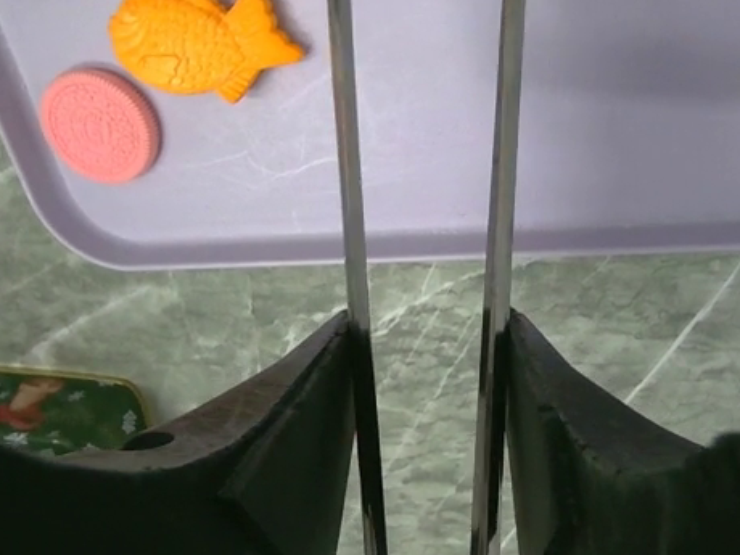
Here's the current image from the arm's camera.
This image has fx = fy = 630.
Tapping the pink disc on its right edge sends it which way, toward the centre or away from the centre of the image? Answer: Away from the centre
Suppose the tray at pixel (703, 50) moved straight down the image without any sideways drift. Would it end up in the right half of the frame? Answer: Yes
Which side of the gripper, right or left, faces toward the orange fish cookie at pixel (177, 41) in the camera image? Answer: Left
